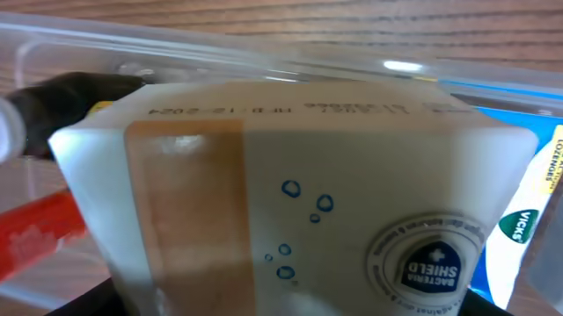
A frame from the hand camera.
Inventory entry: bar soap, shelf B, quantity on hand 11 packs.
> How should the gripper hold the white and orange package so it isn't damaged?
Gently, without crushing it
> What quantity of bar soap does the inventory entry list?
11 packs
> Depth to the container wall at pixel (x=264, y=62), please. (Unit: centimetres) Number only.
19.1
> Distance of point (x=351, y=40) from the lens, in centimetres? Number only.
17.8
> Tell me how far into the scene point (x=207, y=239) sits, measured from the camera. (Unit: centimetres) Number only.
5.4
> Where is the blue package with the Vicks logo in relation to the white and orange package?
The blue Vicks package is to the right of the white and orange package.
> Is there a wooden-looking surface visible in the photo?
Yes, a brown wood-grained surface is visible.
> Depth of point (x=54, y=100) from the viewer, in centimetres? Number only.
13.2
